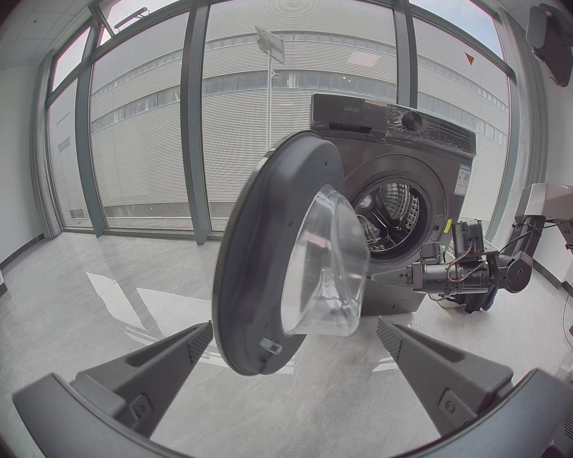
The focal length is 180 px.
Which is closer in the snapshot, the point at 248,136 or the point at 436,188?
the point at 436,188

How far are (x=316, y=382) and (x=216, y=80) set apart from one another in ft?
5.82

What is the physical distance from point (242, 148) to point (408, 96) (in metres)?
1.20

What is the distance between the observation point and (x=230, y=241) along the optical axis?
0.505 feet

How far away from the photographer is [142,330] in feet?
1.94

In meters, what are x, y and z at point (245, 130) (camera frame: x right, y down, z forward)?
(-0.289, -0.693, 1.134)

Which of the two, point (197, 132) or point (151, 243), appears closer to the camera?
point (197, 132)

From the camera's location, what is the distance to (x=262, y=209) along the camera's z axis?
0.17 meters

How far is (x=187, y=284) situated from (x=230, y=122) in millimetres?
1105

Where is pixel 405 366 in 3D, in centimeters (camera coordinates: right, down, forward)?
(5.8, 6.6, 6.0)

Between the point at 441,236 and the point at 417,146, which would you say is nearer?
the point at 417,146

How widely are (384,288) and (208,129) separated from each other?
4.799 ft

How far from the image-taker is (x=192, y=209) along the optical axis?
4.044 ft

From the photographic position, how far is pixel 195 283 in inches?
36.37

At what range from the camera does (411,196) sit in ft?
1.79

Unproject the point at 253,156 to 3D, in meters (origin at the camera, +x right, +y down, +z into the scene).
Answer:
(-0.236, -0.517, 1.207)

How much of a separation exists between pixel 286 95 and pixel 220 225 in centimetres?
111.4

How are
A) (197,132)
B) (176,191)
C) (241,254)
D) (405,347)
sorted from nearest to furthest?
(405,347) → (241,254) → (197,132) → (176,191)

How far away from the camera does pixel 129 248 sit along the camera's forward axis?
1.24 m

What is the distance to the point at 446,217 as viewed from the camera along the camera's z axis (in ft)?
1.63

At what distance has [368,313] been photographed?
0.71 m

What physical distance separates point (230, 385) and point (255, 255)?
592mm

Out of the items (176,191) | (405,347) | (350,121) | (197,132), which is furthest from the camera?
(176,191)
